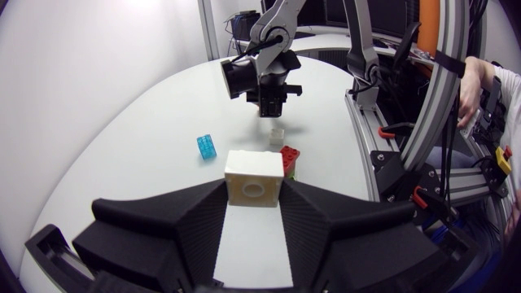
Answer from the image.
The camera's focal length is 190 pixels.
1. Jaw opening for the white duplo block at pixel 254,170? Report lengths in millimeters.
Roughly 30 mm
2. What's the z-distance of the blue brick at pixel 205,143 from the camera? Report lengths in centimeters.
Roughly 37.9 cm
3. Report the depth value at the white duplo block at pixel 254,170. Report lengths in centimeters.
Roughly 9.6 cm
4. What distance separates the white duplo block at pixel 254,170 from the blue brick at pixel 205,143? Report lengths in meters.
Roughly 0.300 m
